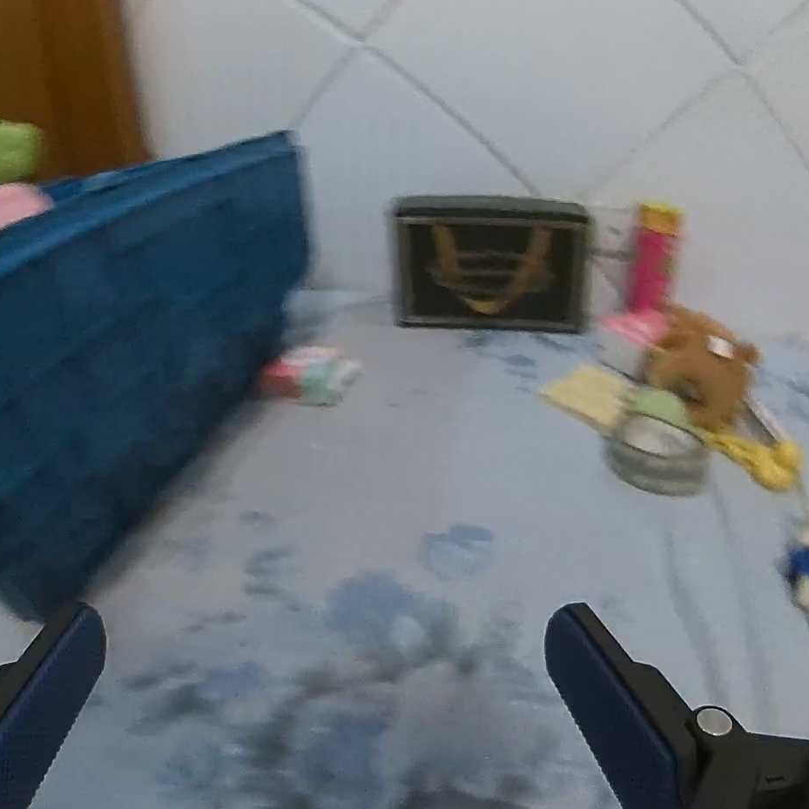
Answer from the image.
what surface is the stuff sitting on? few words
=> light blue-grey patterned fabric, like a bedsheet
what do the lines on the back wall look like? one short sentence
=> Diagonal lines cross to form a large diamond pattern on the white wall.
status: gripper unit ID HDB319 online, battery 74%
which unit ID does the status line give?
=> HDB319
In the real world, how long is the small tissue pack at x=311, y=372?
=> My estimate is 4.0 in.
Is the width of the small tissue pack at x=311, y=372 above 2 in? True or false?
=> True.
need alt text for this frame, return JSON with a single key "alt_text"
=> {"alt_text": "Gripper view of a blue fabric bin, a dark box and a cluster of small items on a pale patterned cloth"}
